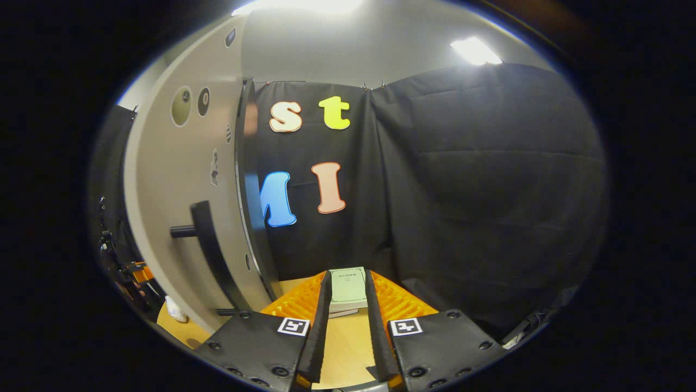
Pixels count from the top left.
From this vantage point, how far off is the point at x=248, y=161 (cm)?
40.6
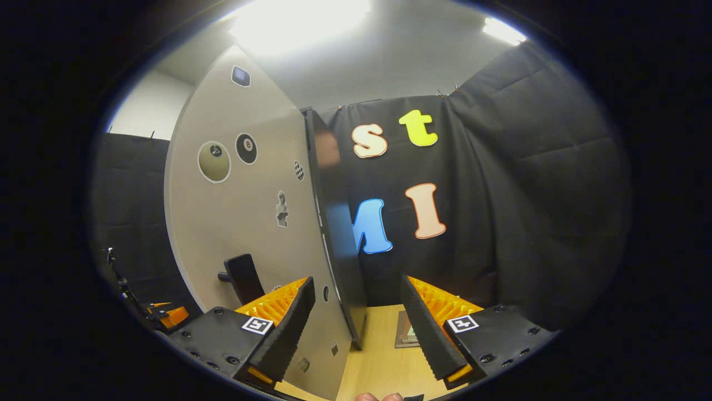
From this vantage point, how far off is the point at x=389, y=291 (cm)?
82.8
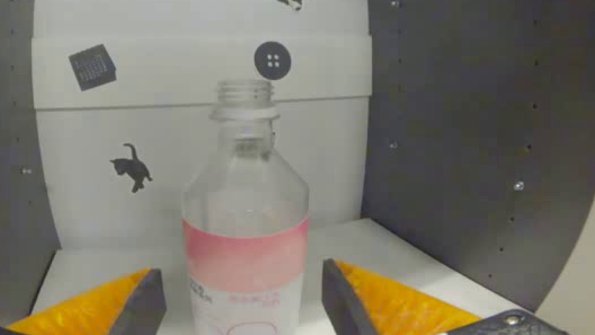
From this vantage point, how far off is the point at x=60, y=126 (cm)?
12.4
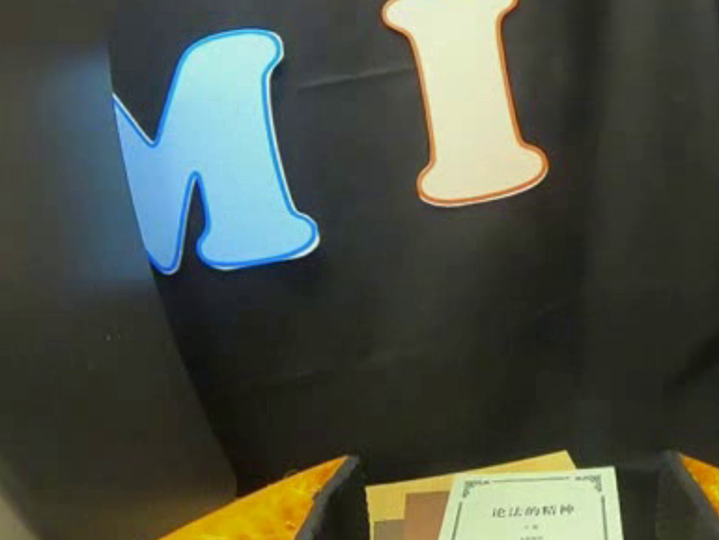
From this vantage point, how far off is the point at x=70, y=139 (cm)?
41.1
